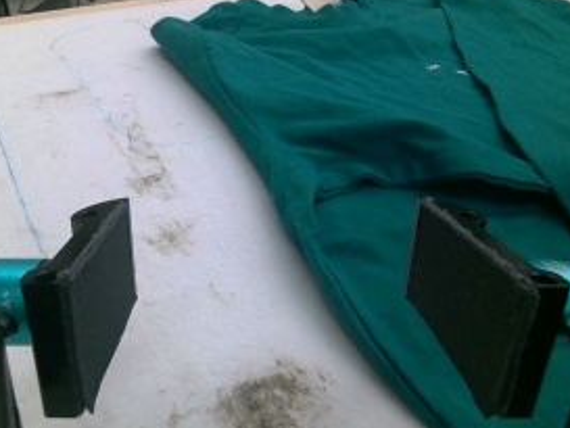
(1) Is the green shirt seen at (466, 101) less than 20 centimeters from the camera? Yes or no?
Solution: no
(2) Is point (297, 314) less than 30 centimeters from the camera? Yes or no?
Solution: yes
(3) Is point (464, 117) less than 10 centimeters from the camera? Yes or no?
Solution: no
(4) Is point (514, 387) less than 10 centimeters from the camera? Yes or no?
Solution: yes
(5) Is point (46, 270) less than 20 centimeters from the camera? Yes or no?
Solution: yes
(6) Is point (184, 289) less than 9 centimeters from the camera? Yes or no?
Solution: no
